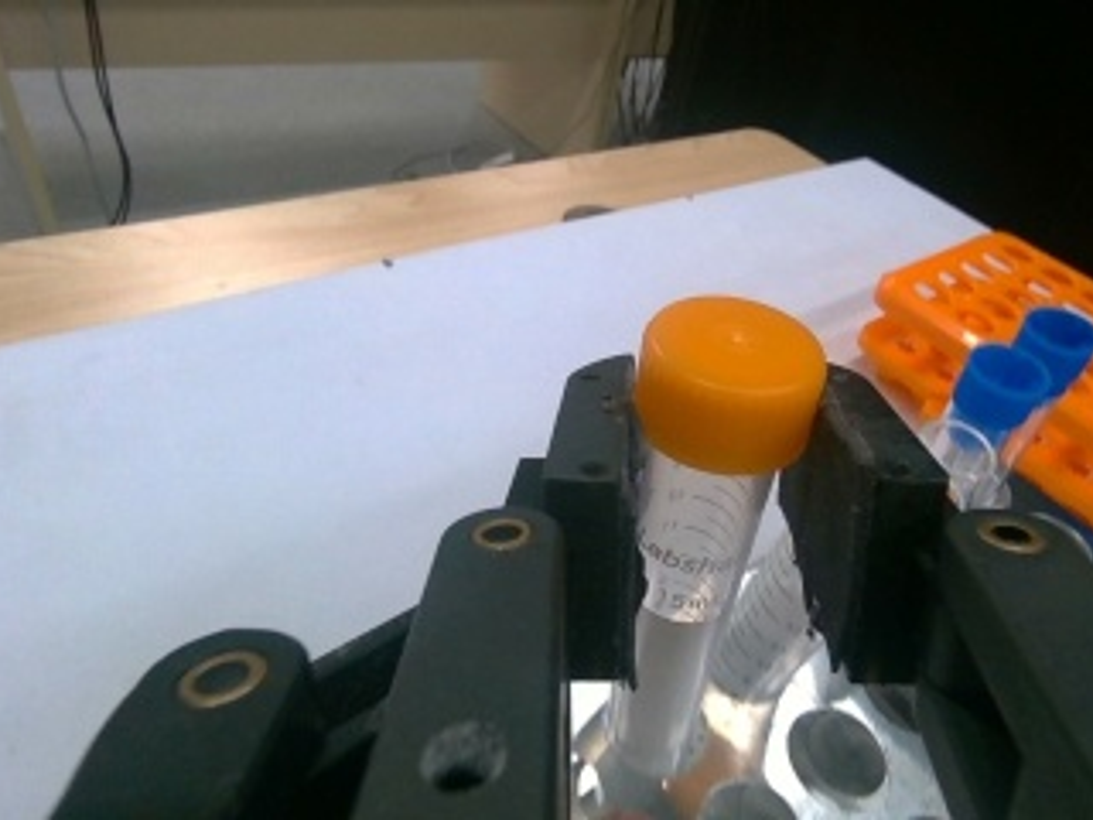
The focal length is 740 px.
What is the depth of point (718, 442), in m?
0.09
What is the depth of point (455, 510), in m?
0.25
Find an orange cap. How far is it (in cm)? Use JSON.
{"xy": [732, 360], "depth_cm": 9.5}
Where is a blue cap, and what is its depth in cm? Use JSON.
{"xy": [1060, 336], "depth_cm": 16.2}
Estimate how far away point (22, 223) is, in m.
1.33
